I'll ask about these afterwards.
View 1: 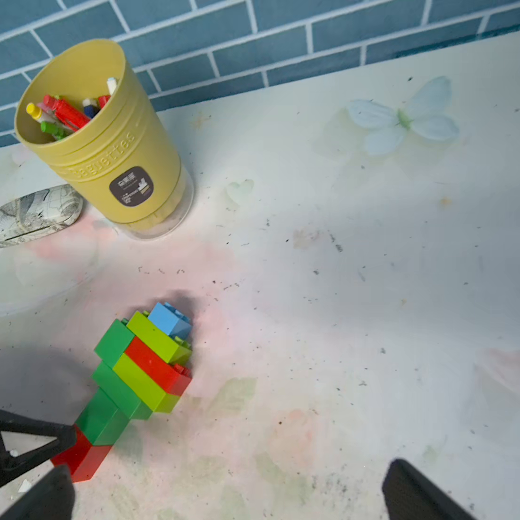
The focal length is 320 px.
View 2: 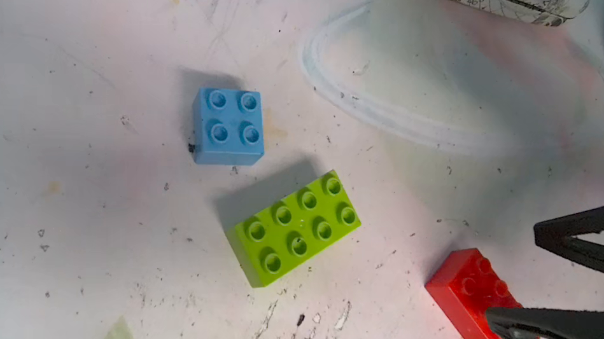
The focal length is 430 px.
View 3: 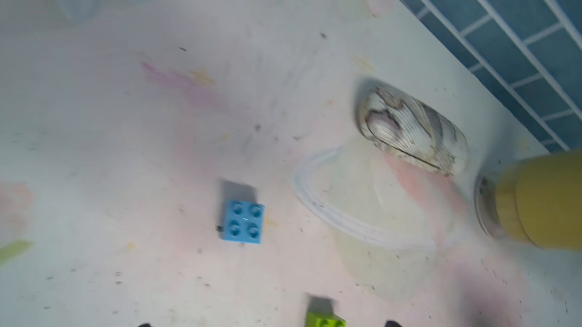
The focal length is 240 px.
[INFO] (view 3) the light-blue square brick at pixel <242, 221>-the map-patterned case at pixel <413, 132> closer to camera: light-blue square brick
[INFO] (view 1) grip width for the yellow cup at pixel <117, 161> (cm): 11
